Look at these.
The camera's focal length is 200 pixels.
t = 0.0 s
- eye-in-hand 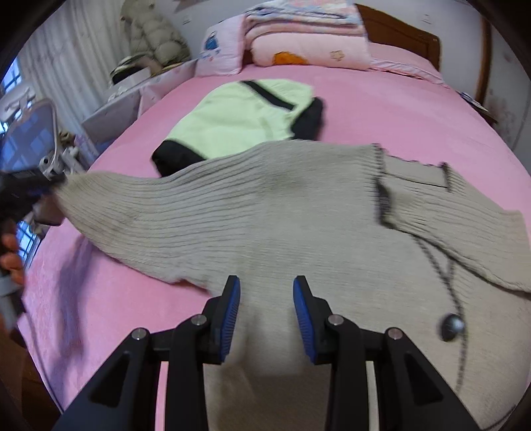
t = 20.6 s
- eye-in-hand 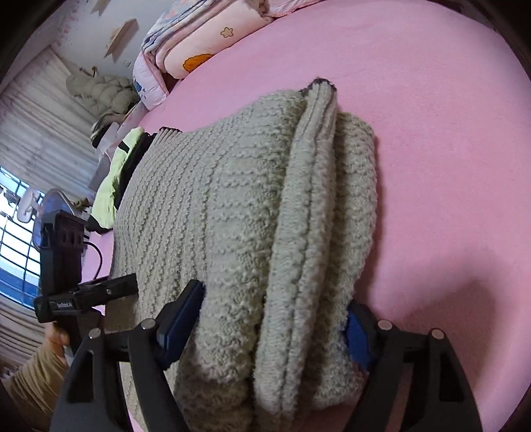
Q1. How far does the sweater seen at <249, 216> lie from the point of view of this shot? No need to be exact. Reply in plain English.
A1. It's 84 millimetres away.

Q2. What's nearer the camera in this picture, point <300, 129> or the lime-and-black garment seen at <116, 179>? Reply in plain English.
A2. Closer: point <300, 129>

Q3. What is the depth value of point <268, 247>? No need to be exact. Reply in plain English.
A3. That's 80 millimetres.

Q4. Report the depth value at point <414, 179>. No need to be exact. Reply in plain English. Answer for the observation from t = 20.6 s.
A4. 92 millimetres or so.

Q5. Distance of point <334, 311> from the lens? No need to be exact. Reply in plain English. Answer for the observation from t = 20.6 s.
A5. About 78 millimetres.

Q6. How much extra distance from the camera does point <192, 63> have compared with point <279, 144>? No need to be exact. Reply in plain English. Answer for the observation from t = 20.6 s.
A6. 666 millimetres more distance.

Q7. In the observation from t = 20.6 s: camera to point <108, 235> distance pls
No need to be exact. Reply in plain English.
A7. Estimated at 423 millimetres.

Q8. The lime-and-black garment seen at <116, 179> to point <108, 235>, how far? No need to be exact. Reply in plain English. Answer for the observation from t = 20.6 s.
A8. Best guess: 152 millimetres.

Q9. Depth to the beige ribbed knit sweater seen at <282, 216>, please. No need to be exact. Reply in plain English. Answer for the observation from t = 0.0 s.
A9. 229 millimetres or so.

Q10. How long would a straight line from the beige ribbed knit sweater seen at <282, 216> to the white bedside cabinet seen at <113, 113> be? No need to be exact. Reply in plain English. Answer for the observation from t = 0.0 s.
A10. They're about 1147 millimetres apart.

